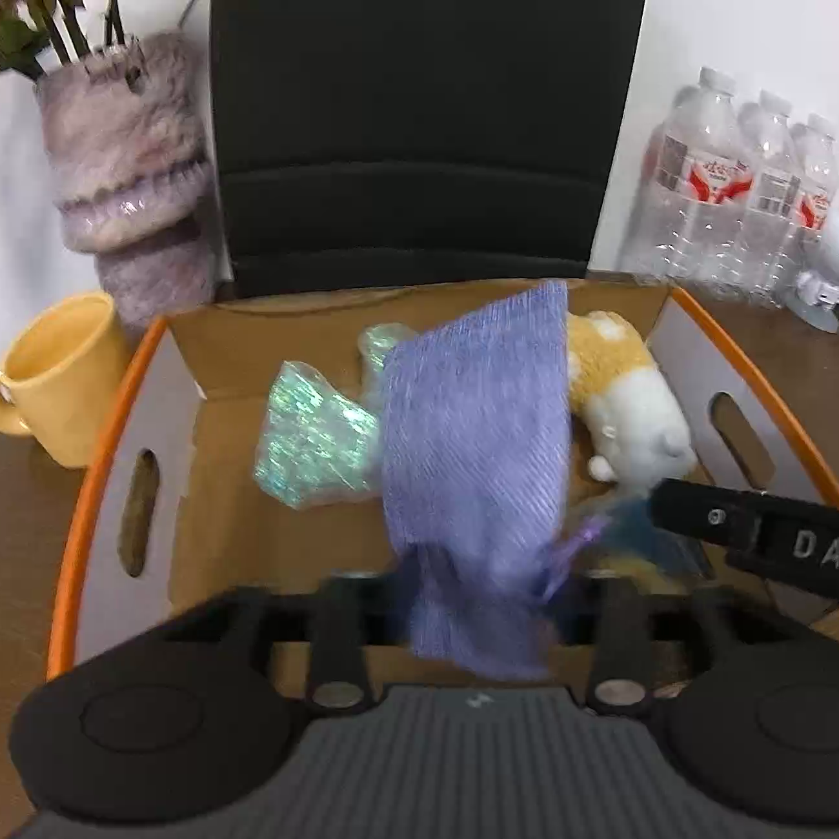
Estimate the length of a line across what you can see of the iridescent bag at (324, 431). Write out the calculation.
Real span ≈ 6.2 cm
Opposite edges: (309, 506), (334, 388)
Apparent span = √((334 - 309)² + (506 - 388)²) = 121 px
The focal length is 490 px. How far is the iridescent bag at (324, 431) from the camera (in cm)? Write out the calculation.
Depth = focal length × real span / apparent span = 490 × 6.2 / 121 = 25.1 cm
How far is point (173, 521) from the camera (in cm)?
21.2
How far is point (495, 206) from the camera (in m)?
0.29
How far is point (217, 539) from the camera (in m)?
0.22
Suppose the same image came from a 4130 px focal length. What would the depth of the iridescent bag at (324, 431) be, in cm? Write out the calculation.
Depth = focal length × real span / apparent span = 4130 × 6.2 / 121 = 211.6 cm
